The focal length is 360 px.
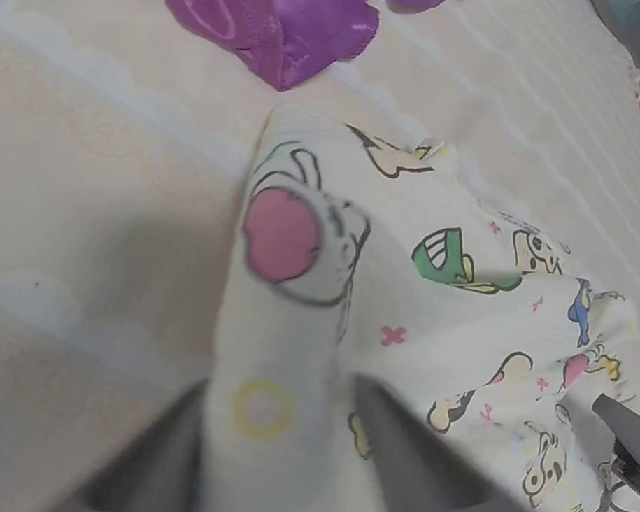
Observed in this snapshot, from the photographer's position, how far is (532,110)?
0.971ft

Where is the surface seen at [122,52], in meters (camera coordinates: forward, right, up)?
(0.107, -0.072, 0.073)

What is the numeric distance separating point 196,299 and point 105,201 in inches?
1.71

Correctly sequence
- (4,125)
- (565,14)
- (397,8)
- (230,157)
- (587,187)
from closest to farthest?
(4,125)
(230,157)
(397,8)
(587,187)
(565,14)

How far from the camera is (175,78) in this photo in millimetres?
118

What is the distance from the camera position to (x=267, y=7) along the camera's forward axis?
122mm

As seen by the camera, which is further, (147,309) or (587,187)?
(587,187)

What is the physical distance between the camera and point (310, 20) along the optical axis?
0.130 m

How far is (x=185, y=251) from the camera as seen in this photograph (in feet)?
0.376

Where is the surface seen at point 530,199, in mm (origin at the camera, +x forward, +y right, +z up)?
(257, 162, 38)

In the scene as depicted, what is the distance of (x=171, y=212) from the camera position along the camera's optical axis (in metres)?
0.113

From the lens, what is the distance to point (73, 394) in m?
0.090

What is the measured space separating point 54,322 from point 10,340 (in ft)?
0.047

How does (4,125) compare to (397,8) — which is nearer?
(4,125)

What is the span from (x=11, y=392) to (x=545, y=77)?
490mm

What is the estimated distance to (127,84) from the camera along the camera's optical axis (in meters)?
0.107

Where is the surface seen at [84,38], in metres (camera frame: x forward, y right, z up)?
(0.099, -0.084, 0.076)

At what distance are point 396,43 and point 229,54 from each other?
11.5 cm

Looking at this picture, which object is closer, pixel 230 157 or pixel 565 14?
pixel 230 157

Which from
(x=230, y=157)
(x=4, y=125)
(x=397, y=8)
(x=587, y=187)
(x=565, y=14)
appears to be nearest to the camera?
(x=4, y=125)

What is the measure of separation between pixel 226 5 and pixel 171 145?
0.065 metres

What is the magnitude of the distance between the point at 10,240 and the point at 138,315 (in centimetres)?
4.5

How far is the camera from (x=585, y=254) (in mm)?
312
